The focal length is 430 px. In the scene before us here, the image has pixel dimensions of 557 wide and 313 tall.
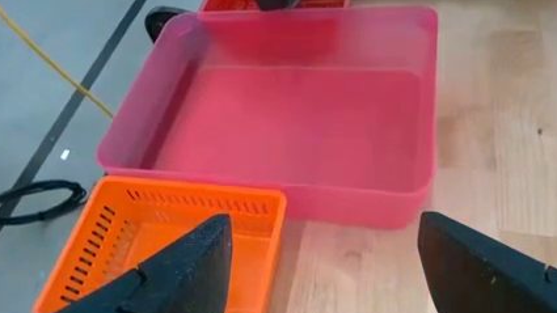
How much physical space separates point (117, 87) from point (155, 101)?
152.9cm

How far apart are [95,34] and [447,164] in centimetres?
209.5

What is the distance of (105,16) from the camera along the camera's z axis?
7.010 feet

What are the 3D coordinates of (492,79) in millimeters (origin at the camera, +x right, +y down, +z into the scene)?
(193, -70, 379)

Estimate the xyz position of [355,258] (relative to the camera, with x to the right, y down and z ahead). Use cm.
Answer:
(5.7, 7.5, 31.1)

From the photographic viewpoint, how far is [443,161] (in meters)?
0.342

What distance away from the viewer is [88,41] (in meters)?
2.047

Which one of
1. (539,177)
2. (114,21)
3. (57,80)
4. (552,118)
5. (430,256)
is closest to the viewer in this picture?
(430,256)

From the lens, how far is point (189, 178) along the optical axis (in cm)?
31.1

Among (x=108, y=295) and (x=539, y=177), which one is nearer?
(x=108, y=295)

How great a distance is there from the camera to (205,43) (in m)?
0.449

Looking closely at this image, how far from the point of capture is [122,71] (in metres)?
1.855

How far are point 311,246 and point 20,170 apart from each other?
1.659 metres

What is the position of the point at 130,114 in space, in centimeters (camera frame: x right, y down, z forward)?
(-12.8, -3.6, 36.8)

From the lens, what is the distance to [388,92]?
1.301ft

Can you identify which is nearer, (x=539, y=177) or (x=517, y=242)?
(x=517, y=242)

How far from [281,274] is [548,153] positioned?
0.227m

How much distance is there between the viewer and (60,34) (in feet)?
6.984

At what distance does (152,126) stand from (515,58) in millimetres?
342

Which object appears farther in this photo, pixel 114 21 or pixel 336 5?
pixel 114 21

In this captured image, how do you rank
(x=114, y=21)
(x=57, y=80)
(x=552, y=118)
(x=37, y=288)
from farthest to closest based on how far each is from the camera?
(x=114, y=21)
(x=57, y=80)
(x=37, y=288)
(x=552, y=118)

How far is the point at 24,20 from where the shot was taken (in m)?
2.293

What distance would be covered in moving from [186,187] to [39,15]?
2.452 metres
